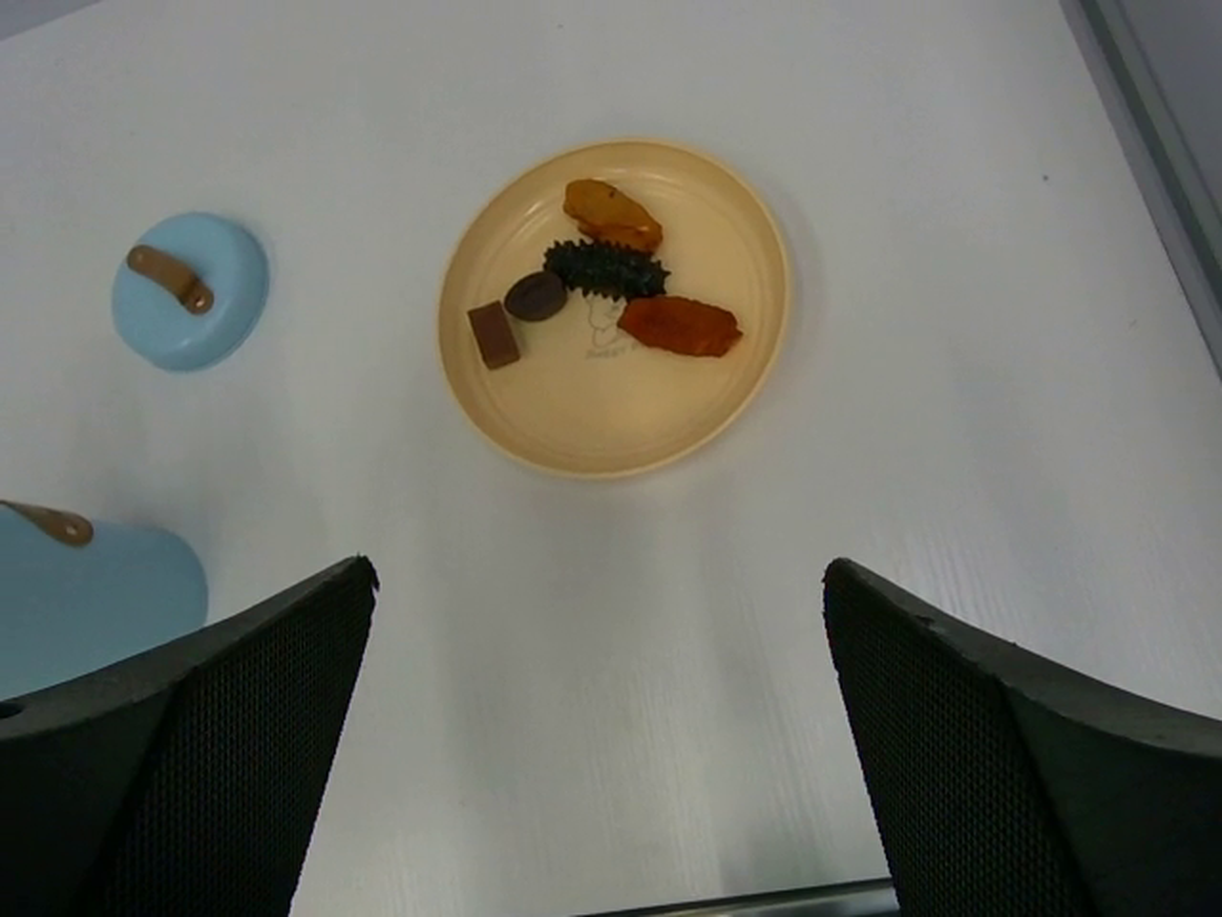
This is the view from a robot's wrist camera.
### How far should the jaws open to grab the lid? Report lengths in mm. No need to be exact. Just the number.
96

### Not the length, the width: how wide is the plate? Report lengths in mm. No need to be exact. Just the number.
198

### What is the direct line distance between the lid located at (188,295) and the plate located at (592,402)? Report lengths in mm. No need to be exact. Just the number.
275

